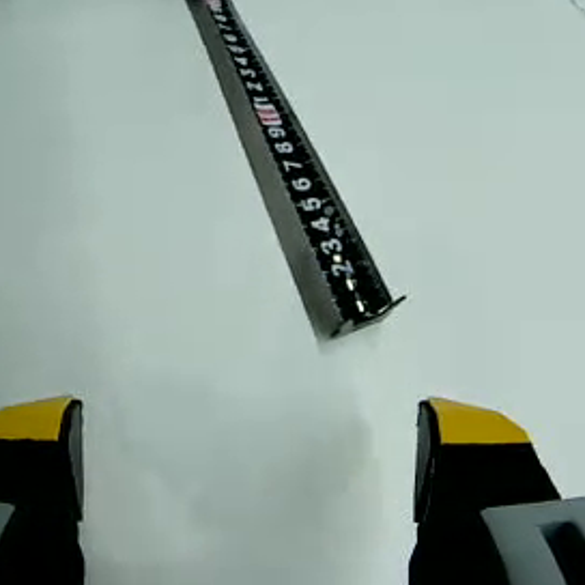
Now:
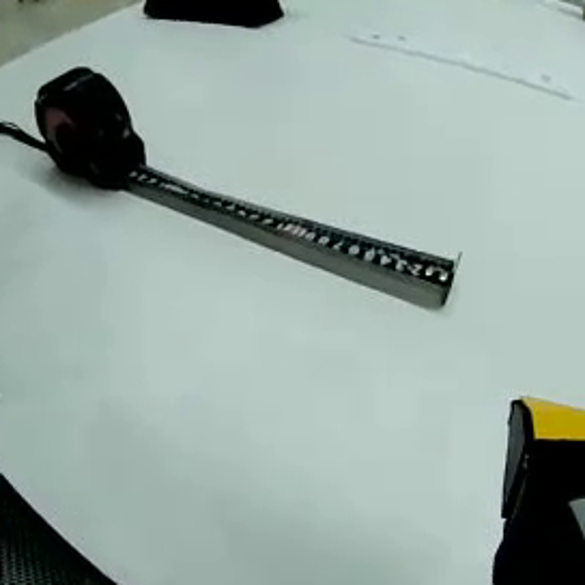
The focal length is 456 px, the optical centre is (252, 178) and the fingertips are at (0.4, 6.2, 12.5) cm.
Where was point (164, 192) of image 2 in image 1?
[202, 0]
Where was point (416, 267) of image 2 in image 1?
[344, 265]
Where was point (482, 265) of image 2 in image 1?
[419, 326]
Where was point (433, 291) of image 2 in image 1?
[334, 313]
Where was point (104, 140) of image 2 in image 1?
out of view
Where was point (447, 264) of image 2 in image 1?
[382, 295]
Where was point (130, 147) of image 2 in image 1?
out of view
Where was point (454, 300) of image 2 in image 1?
[358, 341]
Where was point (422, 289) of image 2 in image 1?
[327, 300]
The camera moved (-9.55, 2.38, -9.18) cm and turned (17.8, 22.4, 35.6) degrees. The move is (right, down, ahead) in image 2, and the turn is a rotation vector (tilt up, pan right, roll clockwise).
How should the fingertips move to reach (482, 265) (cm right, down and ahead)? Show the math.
In image 1: (419, 326)
Lens distortion: large, but it has little effect on this depth
Without the rotation = (419, 326) rotated by (-17.8, -22.4, -35.6) degrees = (350, 390)
Disparity in x = 350 − 482 = -132 px
Pixels from centre = 350 − 252 = 98 px
Depth = (focal length × move right − pixels from centre × move ahead) ÷ disparity = (456 × (-9.55) − 98 × (-9.18)) ÷ (-132) = (-4354.8 − (-899.64)) ÷ (-132) = -3455.16 ÷ (-132) = 26.2 cm
Right of the camera ≈ 14.8 cm
Down from the camera ≈ 5.6 cm
Offset = (right, down, depth) − fingertips = (14.8, 5.6, 26.2) − (0.4, 6.2, 12.5) = (14.4, -0.6, 13.7) cm
If I closed now, would that point be between the fingertips? no
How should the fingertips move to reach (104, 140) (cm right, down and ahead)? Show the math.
In image 1: out of view, so can't triangulate
Estimated depth ≈ 32.9 cm
Right of the camera ≈ -11.1 cm
Down from the camera ≈ -2.8 cm
Offset = (right, down, depth) − fingertips = (-11.1, -2.8, 32.9) − (0.4, 6.2, 12.5) = (-11.5, -9.0, 20.4) cm
If I closed now, would that point be between the fingertips? no
